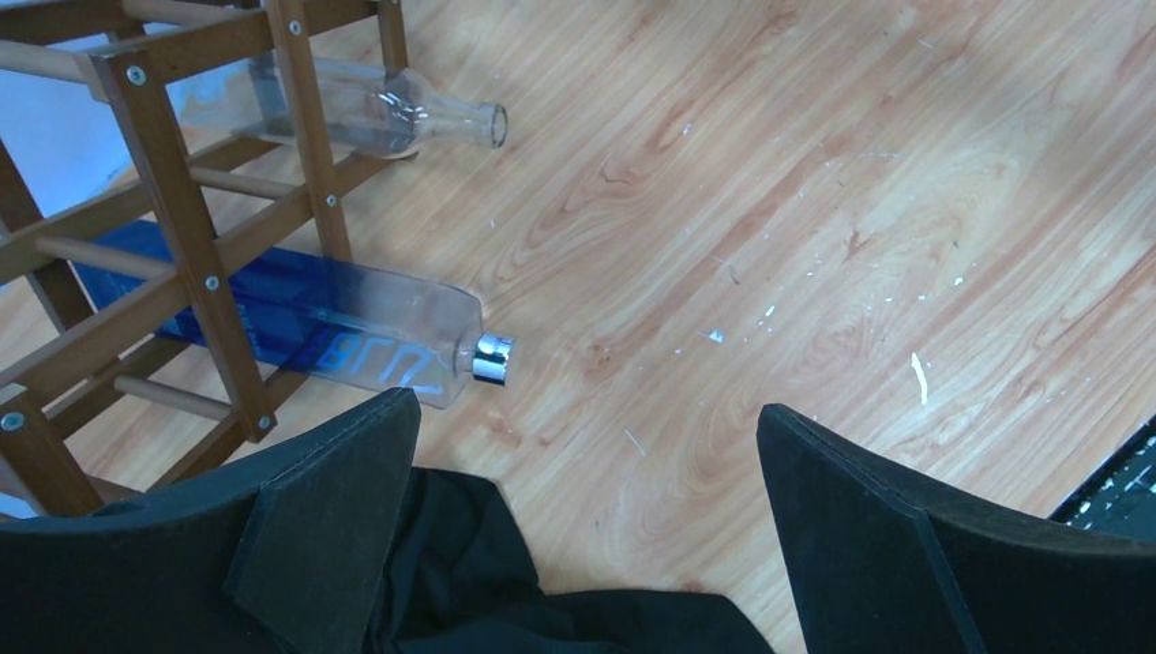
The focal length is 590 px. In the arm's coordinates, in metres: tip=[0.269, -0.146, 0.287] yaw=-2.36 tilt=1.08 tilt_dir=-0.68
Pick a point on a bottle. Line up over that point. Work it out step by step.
Bottle: at (387, 112)
Where the gripper would land: (662, 435)
Gap right in the image ≈ -0.176 m
Gap up in the image ≈ 0.209 m
Image right, in the arm's axes = (cos(yaw), sin(yaw)) = (cos(-2.36), sin(-2.36)) = (-0.710, -0.704)
Image up, in the arm's axes = (-sin(yaw), cos(yaw)) = (0.704, -0.710)
Move = gap right × image right + gap up × image up = -0.176 × (-0.710, -0.704) + 0.209 × (0.704, -0.710) = (0.272, -0.024) m
Goal = tip + move = (0.269, -0.146) + (0.272, -0.024) = (0.541, -0.170) m
Length of the move = √(0.272² + (-0.024)²) = 0.273 m
Lined up before moving (within 0.02 m)? 0.273 ≥ 0.02, so no
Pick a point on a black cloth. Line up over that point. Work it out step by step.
Black cloth: at (464, 602)
Where the gripper would land: (662, 435)
Gap right in the image ≈ -0.125 m
Gap up in the image ≈ -0.110 m
Image right, in the arm's axes = (cos(yaw), sin(yaw)) = (cos(-2.36), sin(-2.36)) = (-0.710, -0.704)
Image up, in the arm's axes = (-sin(yaw), cos(yaw)) = (0.704, -0.710)
Move = gap right × image right + gap up × image up = -0.125 × (-0.710, -0.704) + (-0.110) × (0.704, -0.710) = (0.011, 0.166) m
Goal = tip + move = (0.269, -0.146) + (0.011, 0.166) = (0.280, 0.020) m
Length of the move = √(0.011² + 0.166²) = 0.166 m
Lined up before moving (within 0.02 m)? 0.166 ≥ 0.02, so no
